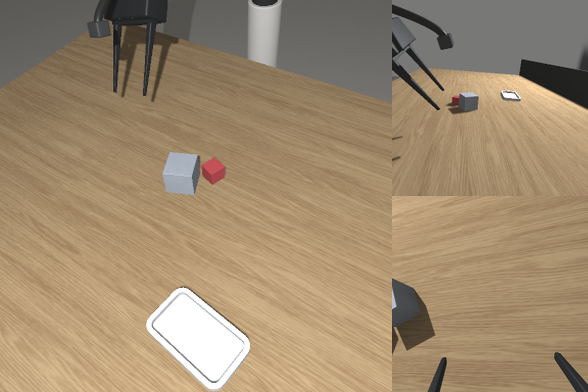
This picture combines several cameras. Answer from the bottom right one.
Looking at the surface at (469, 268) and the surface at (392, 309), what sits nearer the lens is the surface at (392, 309).
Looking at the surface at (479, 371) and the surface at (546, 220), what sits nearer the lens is the surface at (479, 371).
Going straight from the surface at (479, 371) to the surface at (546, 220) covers 24cm.
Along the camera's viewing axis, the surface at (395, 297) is 18cm out.
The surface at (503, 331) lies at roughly 19cm from the camera.
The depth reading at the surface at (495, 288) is 21cm.
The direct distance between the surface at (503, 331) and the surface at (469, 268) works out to 11cm.
